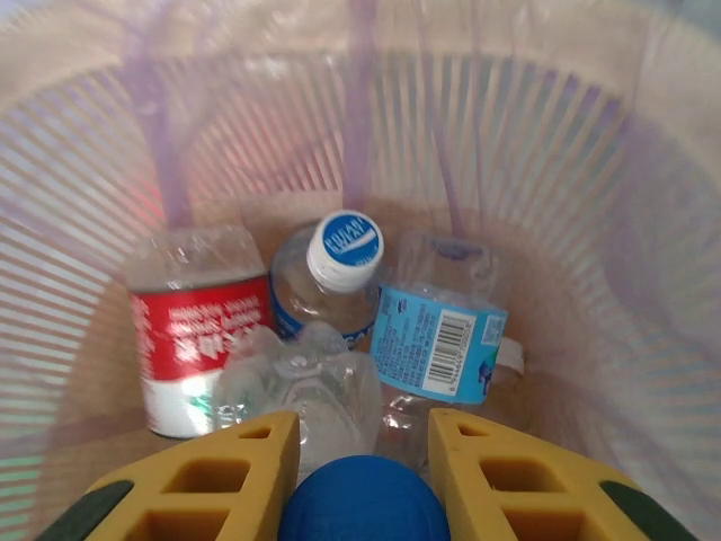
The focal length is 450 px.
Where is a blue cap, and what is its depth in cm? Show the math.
Location: (362, 498)
Edges: (291, 498), (436, 498)
Apparent size = 436 - 291 = 145 px
Actual size ≈ 2.4 cm
Depth = focal length × actual size / apparent size = 450 × 2.4 / 145 = 7.4 cm
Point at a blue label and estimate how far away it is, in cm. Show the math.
Location: (434, 349)
Edges: (425, 396), (444, 303)
Apparent size = √((444 - 425)² + (396 - 303)²) = 95 px
Actual size ≈ 3.7 cm
Depth = focal length × actual size / apparent size = 450 × 3.7 / 95 = 17.5 cm
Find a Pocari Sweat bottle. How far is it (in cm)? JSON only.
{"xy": [323, 267], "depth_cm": 17.9}
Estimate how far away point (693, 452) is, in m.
0.122
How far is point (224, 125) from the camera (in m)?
0.166
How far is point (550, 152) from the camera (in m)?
0.144
